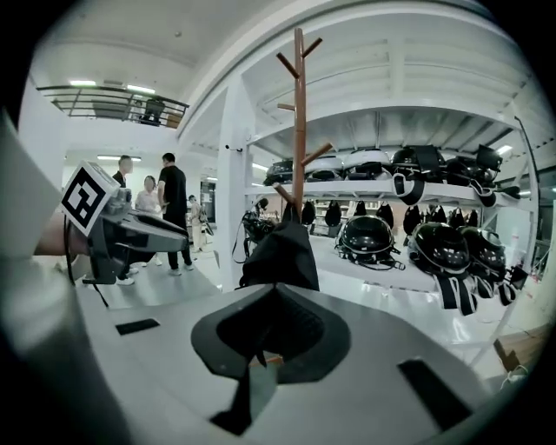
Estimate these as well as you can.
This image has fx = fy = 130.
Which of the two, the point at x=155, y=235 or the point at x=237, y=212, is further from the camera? the point at x=237, y=212
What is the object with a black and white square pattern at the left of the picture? It is a grey and black handheld device with a square marker attached to it.
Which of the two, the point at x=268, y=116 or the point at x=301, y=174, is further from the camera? the point at x=268, y=116
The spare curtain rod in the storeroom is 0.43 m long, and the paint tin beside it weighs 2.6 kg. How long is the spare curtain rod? 0.43 m
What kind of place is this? It is a bright indoor room with white walls, a railed upper level and storage shelving.
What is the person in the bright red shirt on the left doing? No one there wears bright red; the shirts are black or white.
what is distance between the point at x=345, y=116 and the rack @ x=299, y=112 about 49.9 centimeters
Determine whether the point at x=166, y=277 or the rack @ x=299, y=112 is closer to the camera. the rack @ x=299, y=112
